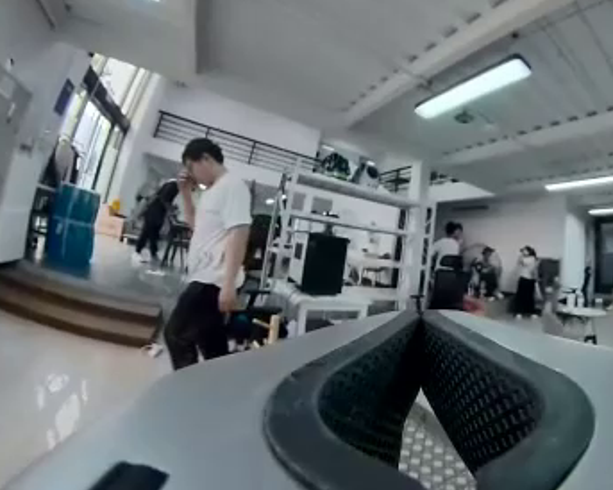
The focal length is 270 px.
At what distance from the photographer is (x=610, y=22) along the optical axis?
575 mm

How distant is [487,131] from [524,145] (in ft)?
1.77

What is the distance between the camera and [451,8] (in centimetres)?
114.3

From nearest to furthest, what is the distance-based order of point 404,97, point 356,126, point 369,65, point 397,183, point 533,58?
point 533,58, point 369,65, point 404,97, point 356,126, point 397,183

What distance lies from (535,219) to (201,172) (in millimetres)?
5649

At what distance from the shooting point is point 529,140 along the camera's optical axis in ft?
7.53

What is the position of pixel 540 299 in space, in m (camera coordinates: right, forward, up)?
(4.504, 4.174, -1.416)

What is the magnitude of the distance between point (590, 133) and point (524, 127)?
0.81 metres

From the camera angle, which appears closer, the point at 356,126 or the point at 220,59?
the point at 220,59

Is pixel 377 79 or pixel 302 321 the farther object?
pixel 377 79

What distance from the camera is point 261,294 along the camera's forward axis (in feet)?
8.26

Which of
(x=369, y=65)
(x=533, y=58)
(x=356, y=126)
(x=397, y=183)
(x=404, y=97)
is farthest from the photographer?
(x=397, y=183)

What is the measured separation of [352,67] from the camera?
2172mm

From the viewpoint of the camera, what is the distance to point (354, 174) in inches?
125.57

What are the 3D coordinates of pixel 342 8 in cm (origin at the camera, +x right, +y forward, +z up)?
(12.2, 149.1, 167.4)

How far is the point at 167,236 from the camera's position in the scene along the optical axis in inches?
173.46

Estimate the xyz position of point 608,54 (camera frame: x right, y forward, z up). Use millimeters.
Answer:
(2137, 797, 1341)

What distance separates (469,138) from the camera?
2.93m

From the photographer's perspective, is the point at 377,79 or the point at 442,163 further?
the point at 442,163

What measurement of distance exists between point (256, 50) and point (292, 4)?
2.654ft

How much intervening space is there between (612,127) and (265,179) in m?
7.53

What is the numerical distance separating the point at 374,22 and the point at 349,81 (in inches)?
35.47

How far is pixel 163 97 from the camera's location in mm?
6856
